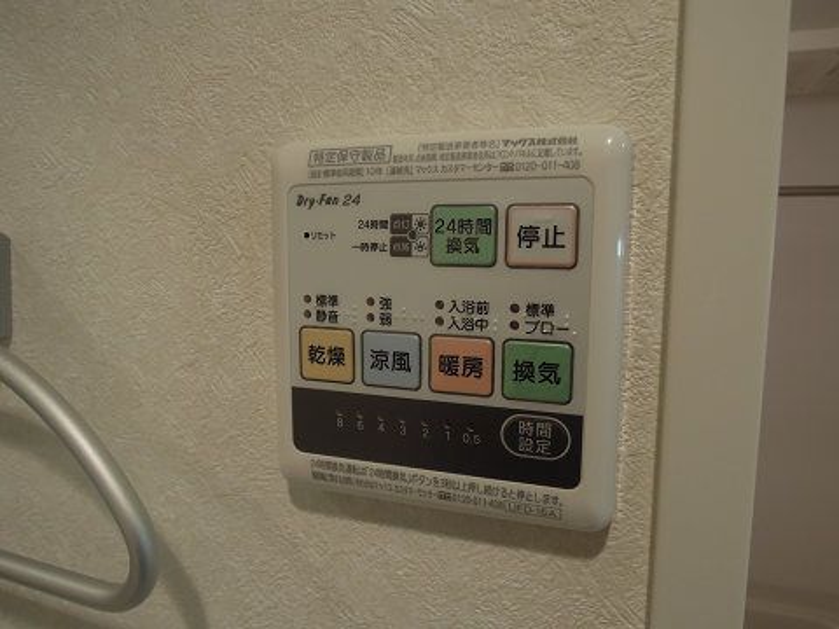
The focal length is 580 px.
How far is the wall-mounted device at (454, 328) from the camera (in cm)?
18.8
